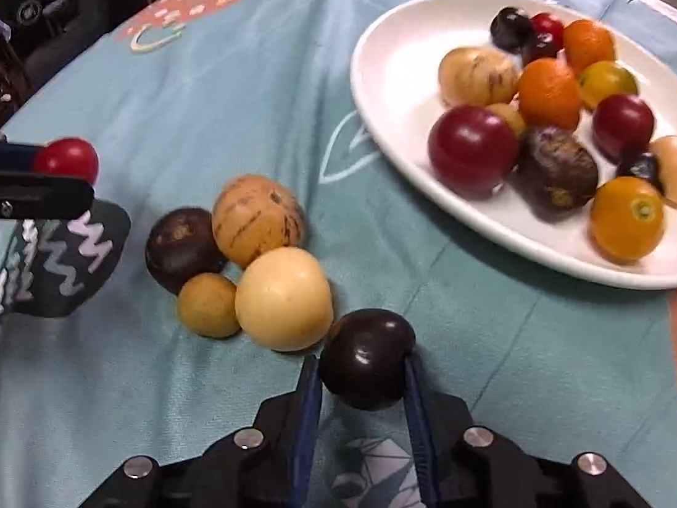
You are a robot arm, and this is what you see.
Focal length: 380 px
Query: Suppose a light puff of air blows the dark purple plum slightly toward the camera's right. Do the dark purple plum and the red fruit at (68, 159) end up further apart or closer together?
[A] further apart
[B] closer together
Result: A
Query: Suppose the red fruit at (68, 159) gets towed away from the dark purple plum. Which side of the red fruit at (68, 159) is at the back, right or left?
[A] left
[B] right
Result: B
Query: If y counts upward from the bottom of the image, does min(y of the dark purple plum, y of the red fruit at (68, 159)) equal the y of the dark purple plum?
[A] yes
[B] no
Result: A
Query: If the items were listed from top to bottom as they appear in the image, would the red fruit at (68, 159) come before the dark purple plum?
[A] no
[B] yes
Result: B
